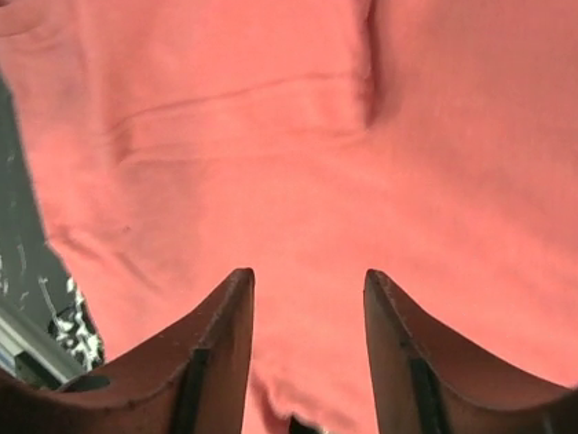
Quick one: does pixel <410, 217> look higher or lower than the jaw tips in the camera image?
higher

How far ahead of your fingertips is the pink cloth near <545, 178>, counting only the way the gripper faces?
5.2 cm

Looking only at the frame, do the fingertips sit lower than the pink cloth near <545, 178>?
yes

